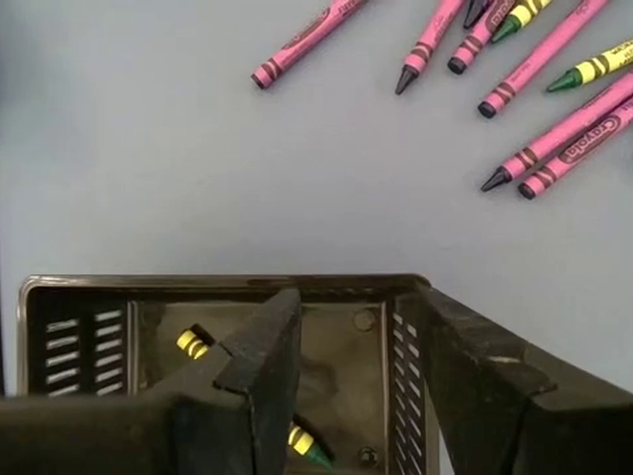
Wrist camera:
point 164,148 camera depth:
0.216 m.
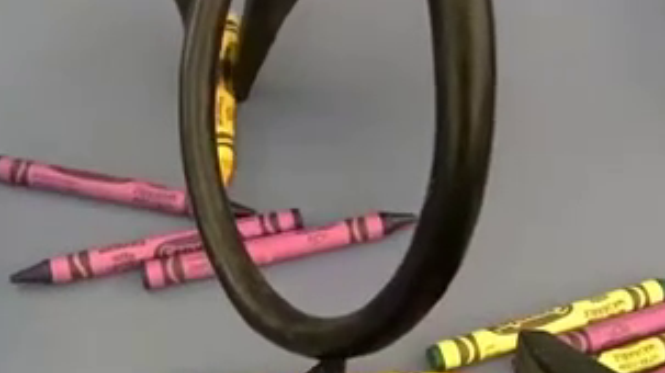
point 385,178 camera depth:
0.254 m.
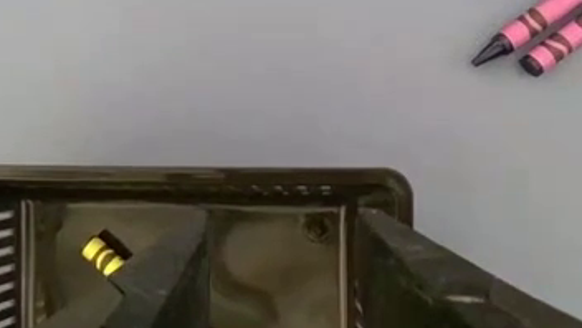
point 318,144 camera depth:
0.198 m.
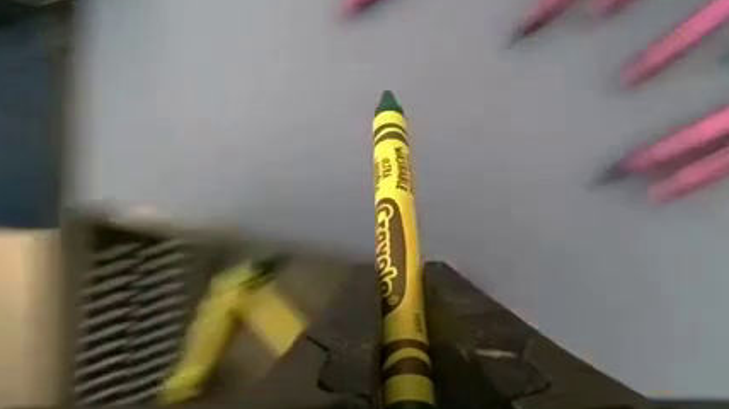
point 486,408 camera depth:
0.070 m.
